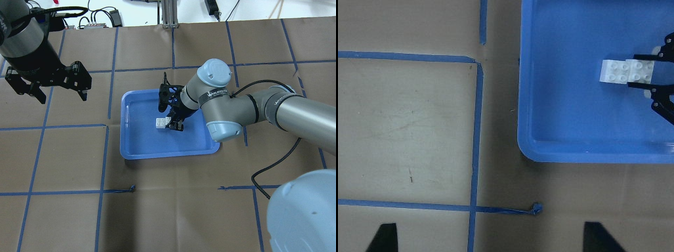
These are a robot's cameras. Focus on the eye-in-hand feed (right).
Which direction, left or right, aligns the end effector with the tray located at 571,122? Use a full sentence. -> The tray located at 571,122 lies to the gripper's right.
Which direction, left or right, aligns the end effector with the blocks located at 626,71? Use a full sentence. -> The blocks located at 626,71 lie to the gripper's right.
How far does the arm still need to advance before the fingertips are even with the tray located at 571,122? (Unit: cm) Use a full sentence. -> In the pointing direction, the distance still to close between the jaws and the tray located at 571,122 is 31.2 cm.
State the up/down offset of the tray located at 571,122 from the gripper's pointing line in the gripper's frame. (Unit: cm) Use a full sentence. -> In the gripper frame, the vertical correction needed to align with the tray located at 571,122 is 1.4 cm up.
